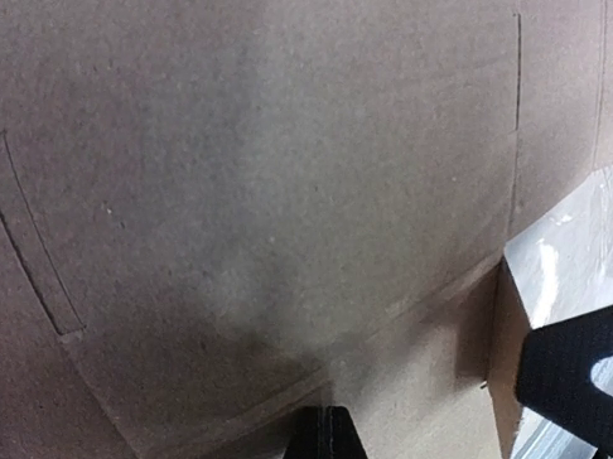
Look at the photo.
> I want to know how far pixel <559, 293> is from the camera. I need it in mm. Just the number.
171
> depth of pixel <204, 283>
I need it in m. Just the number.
0.069
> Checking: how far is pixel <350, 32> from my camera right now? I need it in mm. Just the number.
67
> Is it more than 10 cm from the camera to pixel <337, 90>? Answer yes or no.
no
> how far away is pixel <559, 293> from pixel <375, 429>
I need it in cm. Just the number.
11.0
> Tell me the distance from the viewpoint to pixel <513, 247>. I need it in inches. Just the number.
5.0
